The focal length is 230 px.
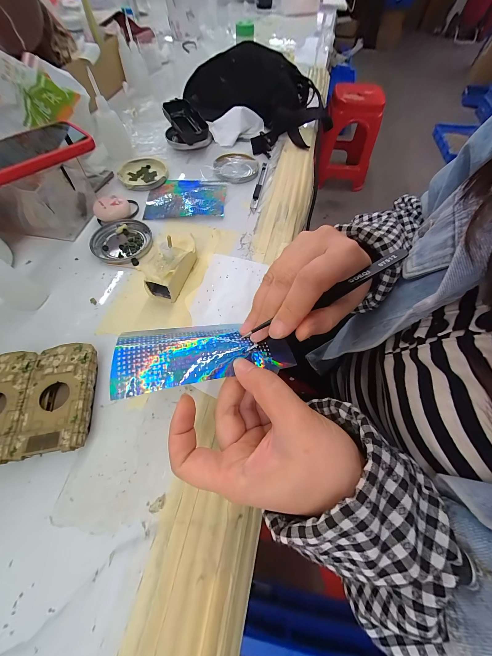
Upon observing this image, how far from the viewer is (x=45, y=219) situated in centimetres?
30.2

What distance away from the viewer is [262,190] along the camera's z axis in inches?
15.21

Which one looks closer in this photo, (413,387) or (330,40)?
(413,387)

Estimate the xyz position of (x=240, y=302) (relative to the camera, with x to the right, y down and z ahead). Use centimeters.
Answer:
(-0.6, -3.1, 28.2)

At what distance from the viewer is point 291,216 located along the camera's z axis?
1.174ft

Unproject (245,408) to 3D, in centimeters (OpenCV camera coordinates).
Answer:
(-0.1, 6.0, 17.3)

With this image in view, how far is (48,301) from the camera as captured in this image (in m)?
0.281

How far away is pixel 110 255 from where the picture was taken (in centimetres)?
31.7

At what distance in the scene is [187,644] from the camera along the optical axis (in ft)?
0.491

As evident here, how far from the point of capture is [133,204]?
368mm

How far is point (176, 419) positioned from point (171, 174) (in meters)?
0.420

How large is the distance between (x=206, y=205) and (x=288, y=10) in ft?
4.330

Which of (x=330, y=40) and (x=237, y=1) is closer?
(x=330, y=40)

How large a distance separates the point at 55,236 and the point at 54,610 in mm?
387

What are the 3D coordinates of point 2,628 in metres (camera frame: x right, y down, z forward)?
(-0.162, 0.200, 0.156)

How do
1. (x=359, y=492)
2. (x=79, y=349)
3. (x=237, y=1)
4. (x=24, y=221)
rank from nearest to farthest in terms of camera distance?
(x=359, y=492) → (x=79, y=349) → (x=24, y=221) → (x=237, y=1)

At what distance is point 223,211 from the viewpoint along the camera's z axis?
366 mm

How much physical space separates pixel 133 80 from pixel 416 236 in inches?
33.02

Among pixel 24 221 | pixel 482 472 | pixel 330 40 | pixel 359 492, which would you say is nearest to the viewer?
pixel 359 492

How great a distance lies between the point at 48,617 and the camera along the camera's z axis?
159 millimetres

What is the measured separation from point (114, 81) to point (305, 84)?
1.526 feet

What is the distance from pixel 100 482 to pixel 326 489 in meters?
0.183

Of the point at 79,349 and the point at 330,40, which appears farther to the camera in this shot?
the point at 330,40
